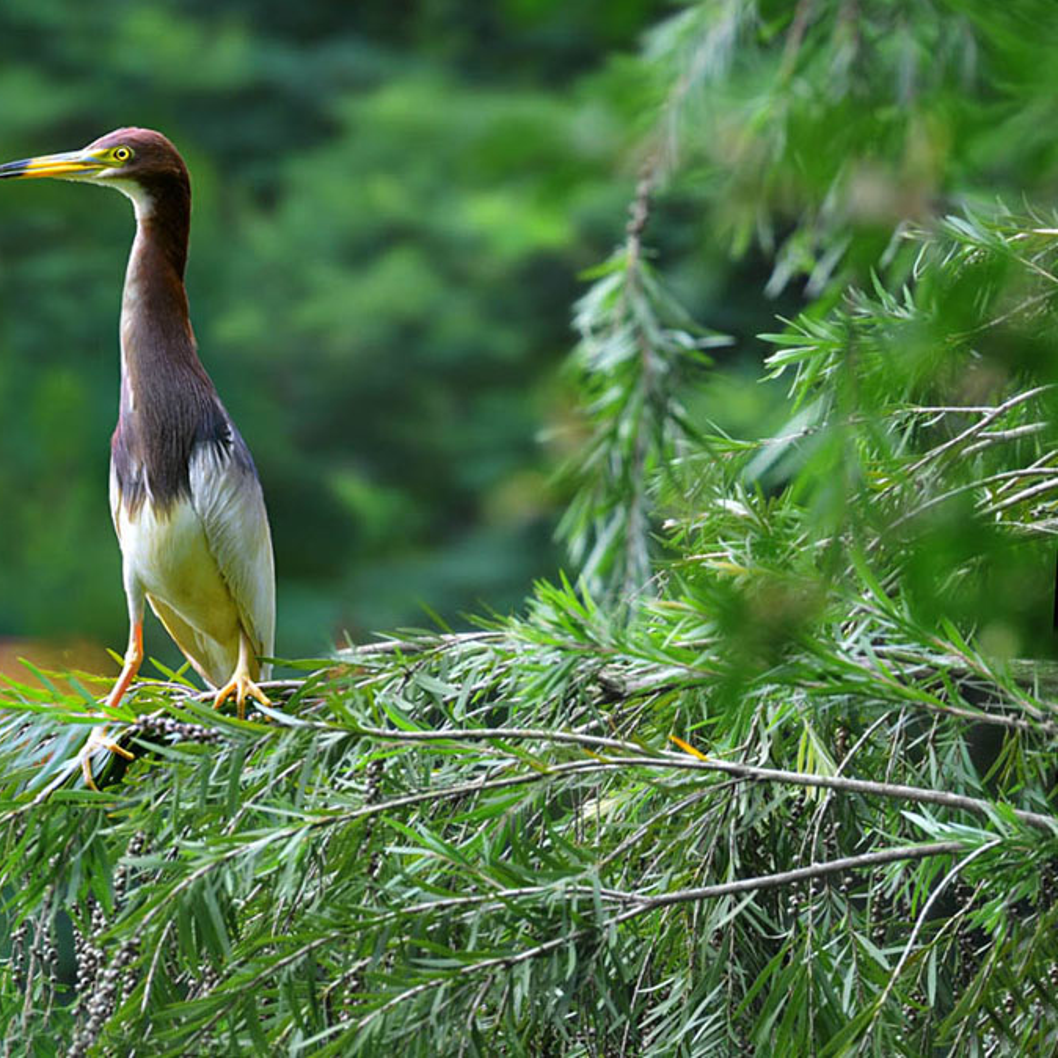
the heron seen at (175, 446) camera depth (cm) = 154.1
